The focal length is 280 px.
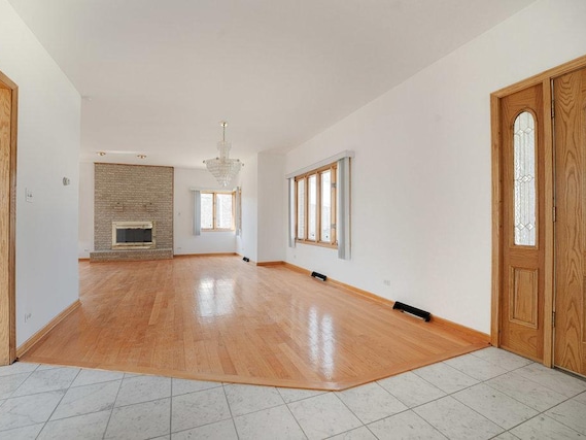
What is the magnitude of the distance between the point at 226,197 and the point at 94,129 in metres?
4.97

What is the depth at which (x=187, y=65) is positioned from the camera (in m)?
3.17

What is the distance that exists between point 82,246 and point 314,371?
346 inches

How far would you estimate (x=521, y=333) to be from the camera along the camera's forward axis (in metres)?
2.49

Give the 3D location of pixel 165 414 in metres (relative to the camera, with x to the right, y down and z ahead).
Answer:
(-0.76, 1.15, 1.64)

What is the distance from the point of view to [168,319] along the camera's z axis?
128 inches

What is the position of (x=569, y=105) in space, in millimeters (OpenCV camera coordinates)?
(2069, -861, 2214)

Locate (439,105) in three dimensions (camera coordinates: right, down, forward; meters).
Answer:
(1.62, -1.28, 3.22)

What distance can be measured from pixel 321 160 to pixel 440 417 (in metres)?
4.54

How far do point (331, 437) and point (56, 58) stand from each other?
424cm

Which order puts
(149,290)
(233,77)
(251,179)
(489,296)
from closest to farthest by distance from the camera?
(489,296), (233,77), (149,290), (251,179)

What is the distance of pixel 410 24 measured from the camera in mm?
2583

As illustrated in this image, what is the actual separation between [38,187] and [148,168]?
21.5 feet

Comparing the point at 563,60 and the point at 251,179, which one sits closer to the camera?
the point at 563,60

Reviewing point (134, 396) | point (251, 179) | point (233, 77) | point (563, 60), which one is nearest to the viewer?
point (134, 396)

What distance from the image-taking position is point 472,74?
287 cm

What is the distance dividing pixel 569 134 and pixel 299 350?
272 centimetres

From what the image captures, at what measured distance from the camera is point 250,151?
7.18 metres

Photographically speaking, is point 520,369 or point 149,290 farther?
point 149,290

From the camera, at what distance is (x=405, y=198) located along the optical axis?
367cm

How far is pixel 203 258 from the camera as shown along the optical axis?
350 inches

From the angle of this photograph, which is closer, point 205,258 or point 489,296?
point 489,296

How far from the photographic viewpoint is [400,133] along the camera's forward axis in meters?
3.76
